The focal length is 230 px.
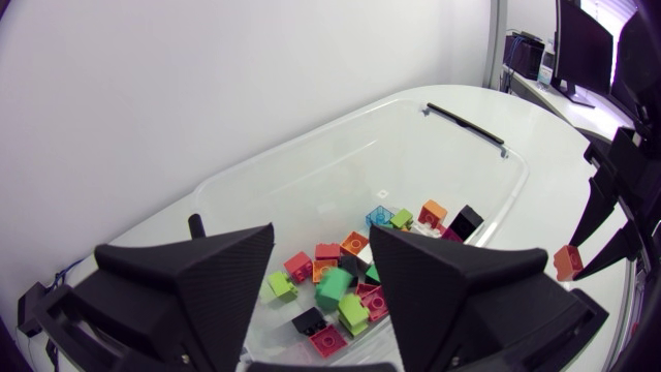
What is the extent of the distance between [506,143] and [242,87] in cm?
64.5

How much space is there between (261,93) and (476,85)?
1353 mm

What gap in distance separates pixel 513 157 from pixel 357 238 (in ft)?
0.73

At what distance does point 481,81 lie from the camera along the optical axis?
47.25 inches

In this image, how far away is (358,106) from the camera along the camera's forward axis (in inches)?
26.07

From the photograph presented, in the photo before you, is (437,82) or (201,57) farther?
(437,82)

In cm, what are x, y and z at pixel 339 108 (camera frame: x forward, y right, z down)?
(62.0, 5.0, -16.4)

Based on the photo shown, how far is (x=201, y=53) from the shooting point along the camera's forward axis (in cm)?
35.3

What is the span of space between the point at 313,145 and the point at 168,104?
0.32 m

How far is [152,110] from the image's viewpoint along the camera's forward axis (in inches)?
13.48

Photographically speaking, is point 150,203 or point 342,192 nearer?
point 342,192

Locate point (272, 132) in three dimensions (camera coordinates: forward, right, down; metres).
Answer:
(0.537, -0.112, -0.086)

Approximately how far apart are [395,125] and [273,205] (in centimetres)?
18.0

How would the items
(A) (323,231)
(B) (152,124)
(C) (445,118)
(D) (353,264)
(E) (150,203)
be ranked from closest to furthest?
(C) (445,118) < (D) (353,264) < (A) (323,231) < (B) (152,124) < (E) (150,203)

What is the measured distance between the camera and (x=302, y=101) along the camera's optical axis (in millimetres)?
543

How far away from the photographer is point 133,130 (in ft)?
1.09

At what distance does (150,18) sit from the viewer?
0.26 metres

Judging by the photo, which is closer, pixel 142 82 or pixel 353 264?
pixel 353 264

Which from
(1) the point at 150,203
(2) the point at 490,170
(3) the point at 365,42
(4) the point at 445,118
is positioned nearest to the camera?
(2) the point at 490,170

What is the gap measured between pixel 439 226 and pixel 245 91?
42.7cm

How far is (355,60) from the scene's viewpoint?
22.56 inches

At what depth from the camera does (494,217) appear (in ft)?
0.42

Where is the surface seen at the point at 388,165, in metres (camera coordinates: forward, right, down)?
(0.316, 0.094, -0.005)
